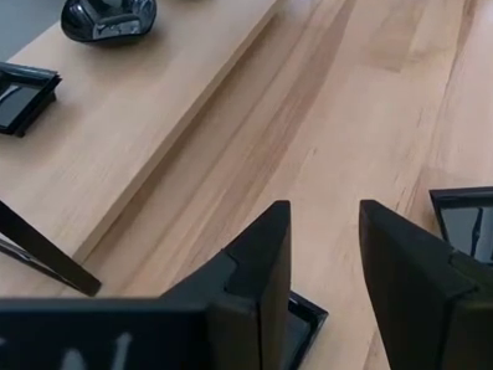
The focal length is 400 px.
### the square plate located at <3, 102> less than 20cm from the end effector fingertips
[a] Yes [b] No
b

